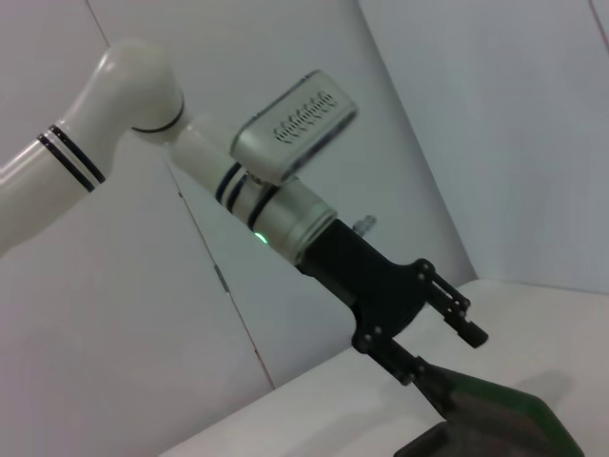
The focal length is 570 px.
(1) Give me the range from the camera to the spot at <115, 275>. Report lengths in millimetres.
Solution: The spot at <115, 275> sits about 749 millimetres away.
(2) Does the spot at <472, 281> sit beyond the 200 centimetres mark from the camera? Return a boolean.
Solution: False
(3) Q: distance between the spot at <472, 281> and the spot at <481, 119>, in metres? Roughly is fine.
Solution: Looks like 0.30 metres.
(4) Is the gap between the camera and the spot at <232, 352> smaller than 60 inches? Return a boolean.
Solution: True
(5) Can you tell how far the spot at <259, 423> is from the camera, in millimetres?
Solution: Roughly 744 millimetres from the viewpoint.
